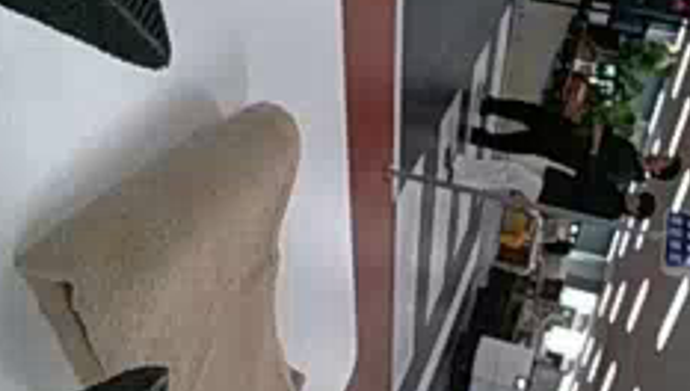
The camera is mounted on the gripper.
Is it the case that the spot at pixel (685, 386) lies farther from the camera than the spot at pixel (137, 348)? Write 1 for yes and 0 for no. 1
Need depth of the spot at pixel (336, 78) from the camera. 57 centimetres.
Which is the more faraway one, the spot at pixel (395, 386) or the spot at pixel (404, 137)? The spot at pixel (395, 386).
How far back from the lens is the spot at pixel (490, 45)? 589 centimetres.
What's the distance to the spot at pixel (386, 69) from the camera position? 330 centimetres.
